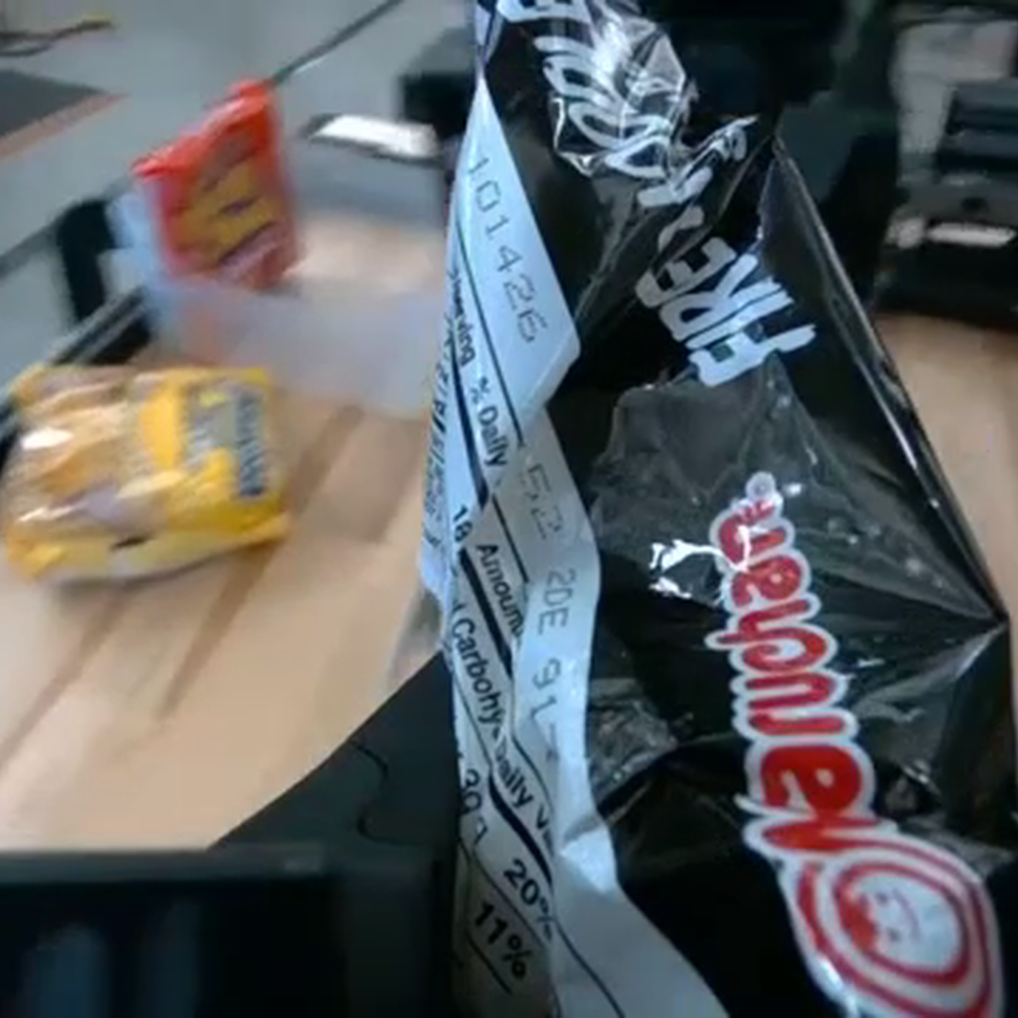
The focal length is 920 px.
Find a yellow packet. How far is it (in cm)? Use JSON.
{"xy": [142, 484], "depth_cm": 38.5}
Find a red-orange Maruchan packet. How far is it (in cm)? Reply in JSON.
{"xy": [210, 179], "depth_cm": 48.3}
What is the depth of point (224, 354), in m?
0.511
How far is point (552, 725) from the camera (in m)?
0.068
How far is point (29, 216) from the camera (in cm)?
261.6
